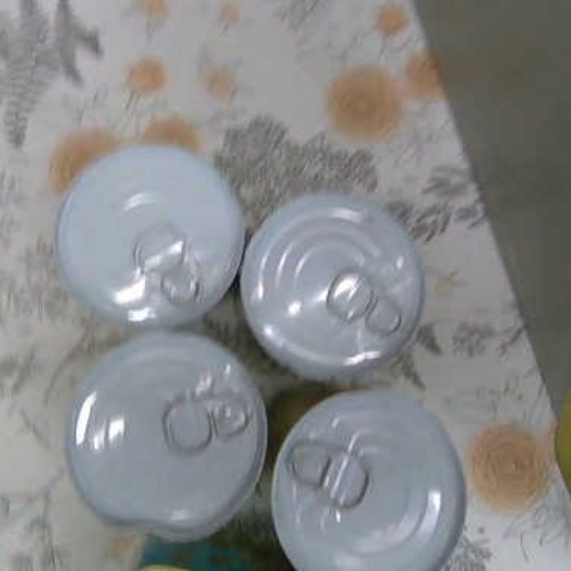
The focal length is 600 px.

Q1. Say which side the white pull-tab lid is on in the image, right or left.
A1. left

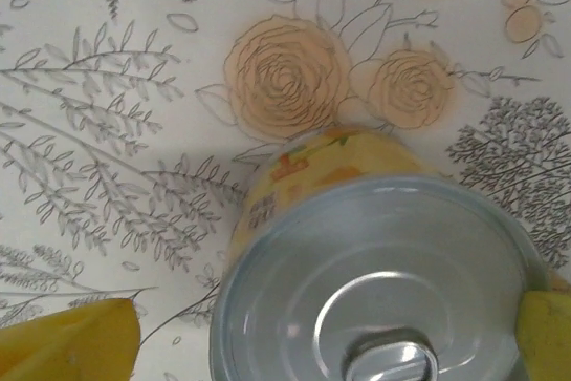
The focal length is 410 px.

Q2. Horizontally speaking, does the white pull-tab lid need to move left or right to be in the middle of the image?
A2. left

